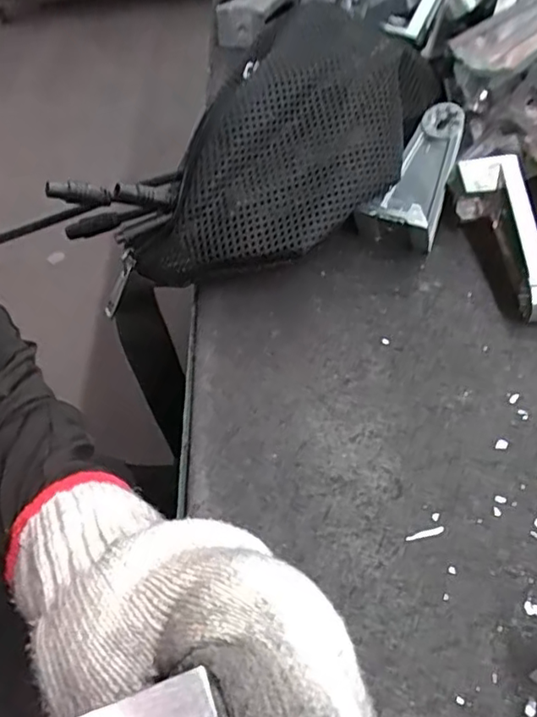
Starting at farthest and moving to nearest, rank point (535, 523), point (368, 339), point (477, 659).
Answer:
1. point (368, 339)
2. point (535, 523)
3. point (477, 659)

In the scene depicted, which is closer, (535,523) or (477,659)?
(477,659)

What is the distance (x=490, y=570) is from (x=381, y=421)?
8.0 centimetres

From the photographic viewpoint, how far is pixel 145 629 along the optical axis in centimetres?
16.6

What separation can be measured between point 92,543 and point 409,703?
0.409 ft

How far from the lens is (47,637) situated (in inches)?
7.04

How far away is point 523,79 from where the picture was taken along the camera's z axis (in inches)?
14.75

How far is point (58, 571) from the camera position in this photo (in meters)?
0.20

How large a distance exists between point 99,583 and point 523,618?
0.522 ft

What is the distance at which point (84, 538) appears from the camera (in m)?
0.20

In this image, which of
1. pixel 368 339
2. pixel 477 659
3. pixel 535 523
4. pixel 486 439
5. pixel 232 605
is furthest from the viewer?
pixel 368 339

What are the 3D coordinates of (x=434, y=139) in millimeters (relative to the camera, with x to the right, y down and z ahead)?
(101, -133, 383)

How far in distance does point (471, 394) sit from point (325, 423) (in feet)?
0.23

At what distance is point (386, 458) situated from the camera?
283 millimetres

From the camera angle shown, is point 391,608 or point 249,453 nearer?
point 391,608

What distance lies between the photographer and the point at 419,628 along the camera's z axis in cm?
23.5

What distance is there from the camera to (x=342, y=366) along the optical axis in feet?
1.05

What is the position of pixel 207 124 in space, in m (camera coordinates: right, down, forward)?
(-0.033, -0.125, 0.335)

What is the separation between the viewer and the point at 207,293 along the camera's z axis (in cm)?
34.9

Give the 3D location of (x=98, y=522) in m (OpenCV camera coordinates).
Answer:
(-0.057, 0.055, 0.208)

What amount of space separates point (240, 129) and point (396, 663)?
0.869 feet

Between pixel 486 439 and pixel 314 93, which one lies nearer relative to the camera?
pixel 486 439

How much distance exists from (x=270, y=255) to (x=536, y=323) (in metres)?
0.14
